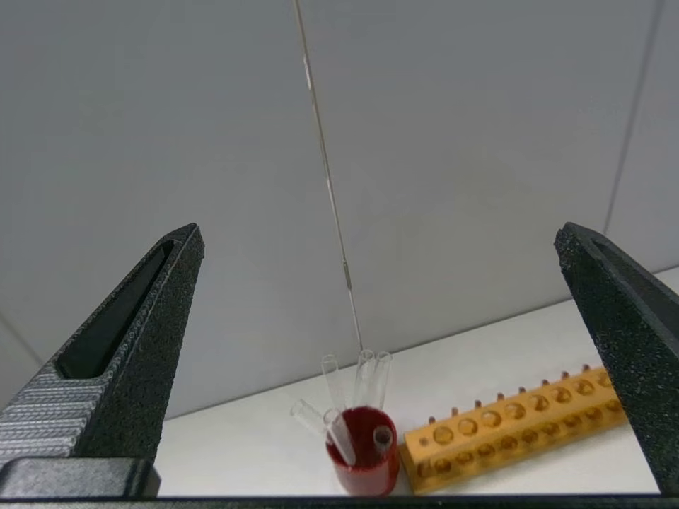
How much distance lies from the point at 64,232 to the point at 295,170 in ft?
0.864

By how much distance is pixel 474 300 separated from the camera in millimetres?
700

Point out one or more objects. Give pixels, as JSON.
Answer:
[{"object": "thin glass tubes", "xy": [361, 386]}, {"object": "red cup", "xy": [366, 459]}]

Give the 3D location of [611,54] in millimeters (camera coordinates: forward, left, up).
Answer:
(510, -311, 229)

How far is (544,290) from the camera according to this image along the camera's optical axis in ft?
2.364

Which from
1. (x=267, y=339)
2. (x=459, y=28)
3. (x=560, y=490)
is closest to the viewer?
(x=459, y=28)

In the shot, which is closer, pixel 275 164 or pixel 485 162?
pixel 275 164

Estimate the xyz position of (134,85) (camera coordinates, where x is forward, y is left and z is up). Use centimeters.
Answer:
(43.5, 19.6, 16.1)

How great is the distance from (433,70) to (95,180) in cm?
37.7

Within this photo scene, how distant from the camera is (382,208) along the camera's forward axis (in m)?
0.572

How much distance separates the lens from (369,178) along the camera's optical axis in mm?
543

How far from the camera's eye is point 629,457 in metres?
0.541

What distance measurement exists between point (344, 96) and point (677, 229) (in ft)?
1.926

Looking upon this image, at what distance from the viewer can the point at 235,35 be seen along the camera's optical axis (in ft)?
1.398

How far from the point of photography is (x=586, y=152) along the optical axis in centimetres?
58.2

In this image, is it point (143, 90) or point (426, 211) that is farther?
point (426, 211)

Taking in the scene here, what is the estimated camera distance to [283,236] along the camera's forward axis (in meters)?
0.567

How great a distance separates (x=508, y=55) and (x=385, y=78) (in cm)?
13.9
